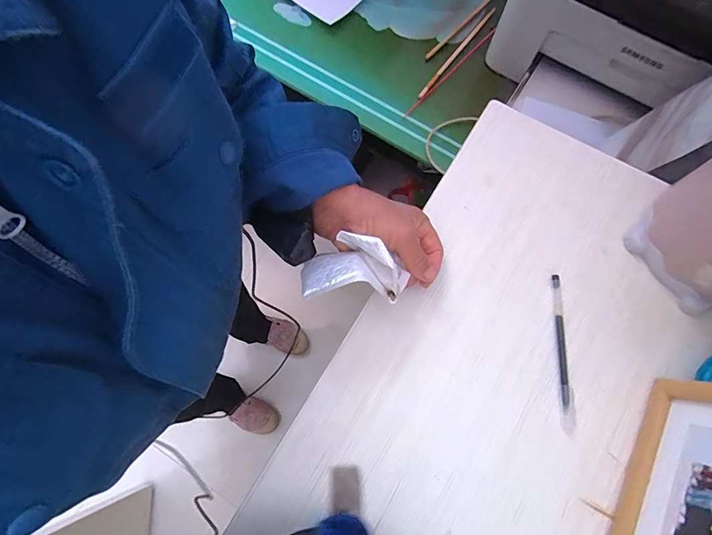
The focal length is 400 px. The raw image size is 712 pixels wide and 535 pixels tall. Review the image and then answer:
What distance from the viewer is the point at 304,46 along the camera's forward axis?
698 millimetres

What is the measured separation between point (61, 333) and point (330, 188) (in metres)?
0.227

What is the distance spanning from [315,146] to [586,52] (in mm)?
474

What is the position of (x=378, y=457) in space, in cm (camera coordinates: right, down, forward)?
(2.0, 17.1, 35.6)

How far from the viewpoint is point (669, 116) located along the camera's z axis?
19.06 inches

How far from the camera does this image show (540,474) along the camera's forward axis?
0.353m

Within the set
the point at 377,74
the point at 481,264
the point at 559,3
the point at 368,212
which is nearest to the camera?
the point at 368,212

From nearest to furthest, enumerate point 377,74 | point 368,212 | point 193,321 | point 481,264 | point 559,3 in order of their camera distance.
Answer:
point 193,321, point 368,212, point 481,264, point 559,3, point 377,74

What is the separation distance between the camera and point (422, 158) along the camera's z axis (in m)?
0.629

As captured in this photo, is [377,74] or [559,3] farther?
[377,74]

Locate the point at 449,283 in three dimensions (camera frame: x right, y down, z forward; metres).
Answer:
(0.094, 0.016, 0.397)

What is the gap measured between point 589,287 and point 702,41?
13.30 inches

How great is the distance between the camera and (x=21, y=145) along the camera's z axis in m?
0.129

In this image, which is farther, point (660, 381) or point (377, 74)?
point (377, 74)

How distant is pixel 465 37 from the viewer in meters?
0.698

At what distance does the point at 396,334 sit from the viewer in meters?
0.380

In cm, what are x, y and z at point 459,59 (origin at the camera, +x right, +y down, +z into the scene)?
(17.7, -35.6, 67.9)

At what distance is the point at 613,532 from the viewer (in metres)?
0.339

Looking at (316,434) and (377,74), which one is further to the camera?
(377,74)

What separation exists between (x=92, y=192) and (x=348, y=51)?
66.5 centimetres

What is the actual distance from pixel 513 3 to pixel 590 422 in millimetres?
574

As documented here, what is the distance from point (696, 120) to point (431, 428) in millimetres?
442

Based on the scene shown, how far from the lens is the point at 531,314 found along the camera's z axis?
1.278 ft
